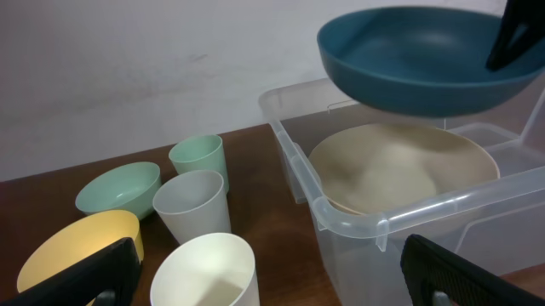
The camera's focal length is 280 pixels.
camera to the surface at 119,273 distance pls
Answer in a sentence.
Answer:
Its depth is about 8.4 cm.
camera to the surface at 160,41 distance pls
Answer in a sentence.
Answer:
Its depth is about 52.8 cm.
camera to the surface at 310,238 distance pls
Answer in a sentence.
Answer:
Its depth is about 32.5 cm.
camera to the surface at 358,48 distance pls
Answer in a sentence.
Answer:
Its depth is about 32.2 cm.
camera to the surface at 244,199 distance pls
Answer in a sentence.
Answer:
Its depth is about 40.8 cm.
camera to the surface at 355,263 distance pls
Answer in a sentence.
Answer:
Its depth is about 18.9 cm.
